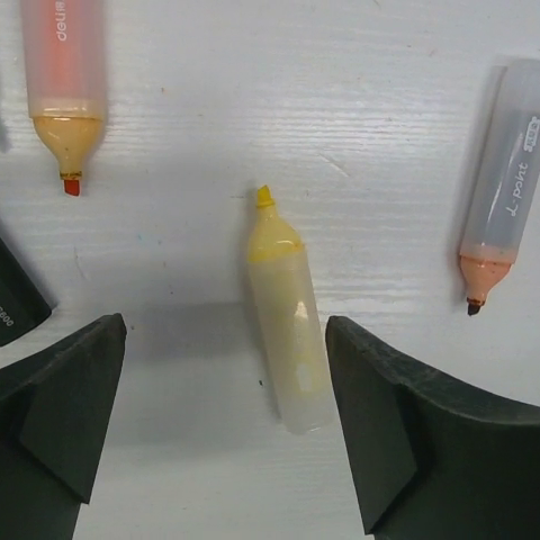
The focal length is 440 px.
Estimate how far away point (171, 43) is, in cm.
15.2
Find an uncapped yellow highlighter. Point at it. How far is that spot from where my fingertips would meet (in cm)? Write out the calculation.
Where the fingertips would meet: at (225, 324), depth ≈ 14.9 cm
Uncapped yellow highlighter: at (284, 326), depth ≈ 17.1 cm
Forward = object depth − fingertip depth = 17.1 − 14.9 = 2.2 cm
Right of the fingertips ≈ 2.2 cm
Down from the fingertips ≈ 0.3 cm
Distance = √(forward² + right² + down²) = √(2.2² + 2.2² + 0.3²) = 3.1 cm
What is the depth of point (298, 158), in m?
0.169
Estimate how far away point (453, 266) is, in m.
0.191
